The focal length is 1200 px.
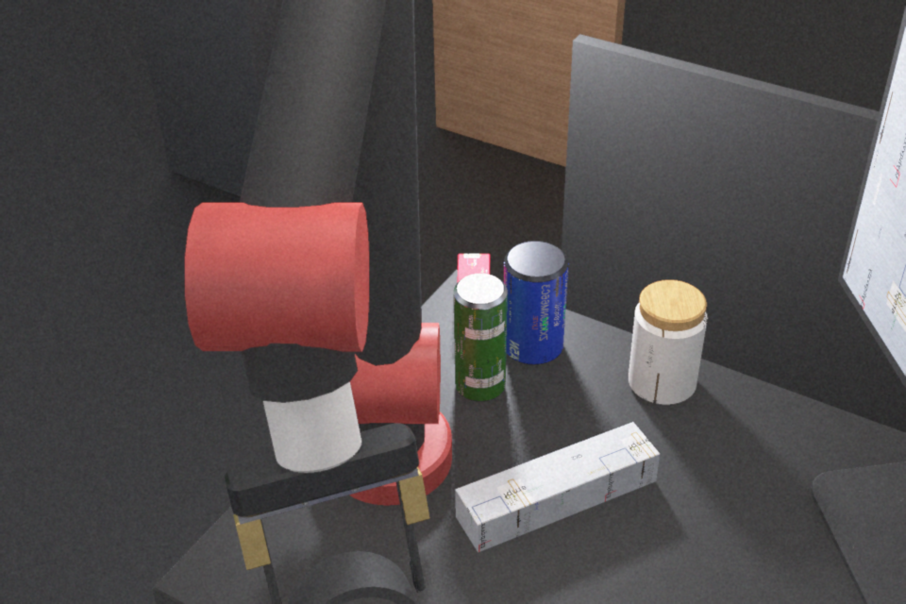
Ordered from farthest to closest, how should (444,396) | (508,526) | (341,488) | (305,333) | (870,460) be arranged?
(444,396), (870,460), (508,526), (341,488), (305,333)

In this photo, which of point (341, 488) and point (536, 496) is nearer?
point (341, 488)

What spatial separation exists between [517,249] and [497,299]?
97 mm

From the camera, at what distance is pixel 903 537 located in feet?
3.566

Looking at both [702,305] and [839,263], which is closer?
[702,305]

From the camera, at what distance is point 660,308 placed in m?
1.174

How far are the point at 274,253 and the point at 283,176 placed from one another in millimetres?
60

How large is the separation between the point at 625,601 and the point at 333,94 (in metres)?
0.537

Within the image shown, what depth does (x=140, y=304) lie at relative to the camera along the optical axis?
97.40 inches

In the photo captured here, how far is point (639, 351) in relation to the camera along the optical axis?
1.204 m

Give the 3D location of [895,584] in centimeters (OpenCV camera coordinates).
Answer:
(38.7, 24.8, 104.8)

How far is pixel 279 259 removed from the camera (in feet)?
2.309

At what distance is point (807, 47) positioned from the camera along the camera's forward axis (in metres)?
3.270

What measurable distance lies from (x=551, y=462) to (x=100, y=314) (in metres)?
1.563

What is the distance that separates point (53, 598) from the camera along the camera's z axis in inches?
75.39

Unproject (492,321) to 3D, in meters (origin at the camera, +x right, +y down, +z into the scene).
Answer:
(0.038, 0.019, 1.169)

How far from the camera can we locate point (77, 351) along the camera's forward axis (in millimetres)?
2365
